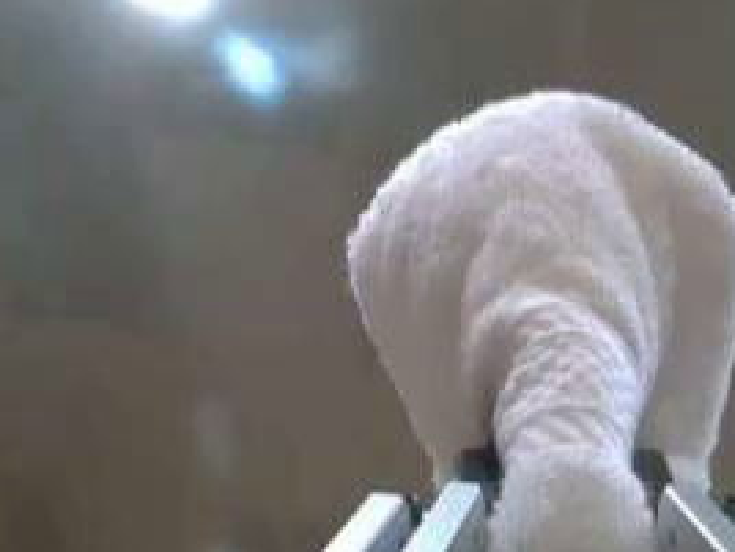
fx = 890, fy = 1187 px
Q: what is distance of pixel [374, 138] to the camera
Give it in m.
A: 1.026 m
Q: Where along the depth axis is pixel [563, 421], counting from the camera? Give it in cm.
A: 17.4 cm
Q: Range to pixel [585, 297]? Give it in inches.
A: 7.6 in
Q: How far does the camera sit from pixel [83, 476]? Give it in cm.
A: 143.4 cm
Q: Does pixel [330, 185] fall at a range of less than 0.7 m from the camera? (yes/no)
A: no
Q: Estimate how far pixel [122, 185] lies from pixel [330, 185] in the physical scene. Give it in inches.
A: 10.4 in
